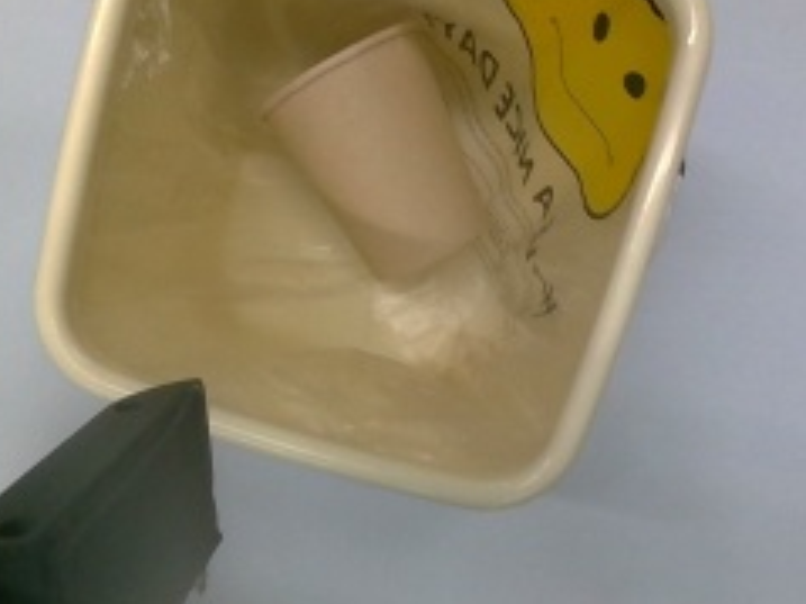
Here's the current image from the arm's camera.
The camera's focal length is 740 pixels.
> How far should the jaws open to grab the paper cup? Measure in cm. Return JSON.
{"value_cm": 5.4}
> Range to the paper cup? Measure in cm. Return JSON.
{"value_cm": 26.4}
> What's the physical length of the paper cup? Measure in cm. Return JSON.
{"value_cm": 8.1}
